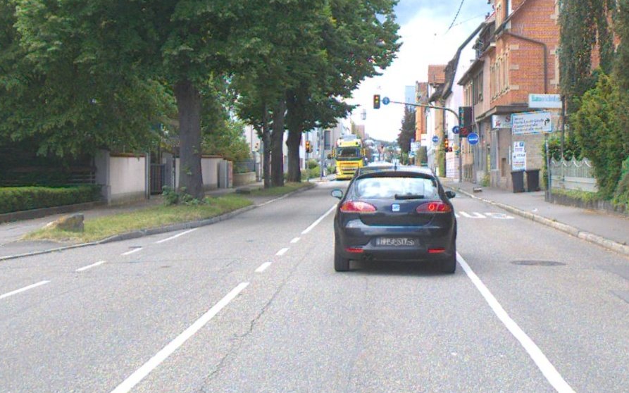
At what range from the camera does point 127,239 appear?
25.5 meters

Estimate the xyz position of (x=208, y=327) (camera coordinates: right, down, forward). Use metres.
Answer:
(-1.02, 1.21, 11.23)

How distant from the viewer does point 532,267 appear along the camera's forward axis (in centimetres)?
1698

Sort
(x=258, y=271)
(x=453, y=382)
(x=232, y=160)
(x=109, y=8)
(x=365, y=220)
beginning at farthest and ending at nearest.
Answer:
(x=232, y=160) > (x=109, y=8) > (x=258, y=271) > (x=365, y=220) > (x=453, y=382)

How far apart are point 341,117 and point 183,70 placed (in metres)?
42.1

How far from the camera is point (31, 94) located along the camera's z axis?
38502 mm

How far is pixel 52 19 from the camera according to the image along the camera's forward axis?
3193 cm

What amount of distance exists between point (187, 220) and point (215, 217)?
2.92 metres

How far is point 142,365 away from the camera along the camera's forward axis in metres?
9.22

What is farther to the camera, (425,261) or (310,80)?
(310,80)

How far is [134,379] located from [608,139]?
23506mm

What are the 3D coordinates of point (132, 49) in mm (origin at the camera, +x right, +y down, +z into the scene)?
(-5182, -4004, 32803)

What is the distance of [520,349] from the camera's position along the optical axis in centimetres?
949

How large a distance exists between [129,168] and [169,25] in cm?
1025

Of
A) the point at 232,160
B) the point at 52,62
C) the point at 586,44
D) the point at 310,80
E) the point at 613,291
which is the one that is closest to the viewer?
the point at 613,291

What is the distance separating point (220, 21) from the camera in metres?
31.6

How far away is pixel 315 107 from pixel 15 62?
37182 millimetres

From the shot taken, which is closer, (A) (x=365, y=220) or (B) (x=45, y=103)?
(A) (x=365, y=220)

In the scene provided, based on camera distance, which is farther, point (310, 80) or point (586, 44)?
point (310, 80)

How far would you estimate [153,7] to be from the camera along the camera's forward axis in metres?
34.5

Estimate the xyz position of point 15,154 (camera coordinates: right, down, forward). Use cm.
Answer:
(-1049, -142, 4069)

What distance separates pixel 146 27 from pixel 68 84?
4814mm

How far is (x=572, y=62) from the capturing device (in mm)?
44014
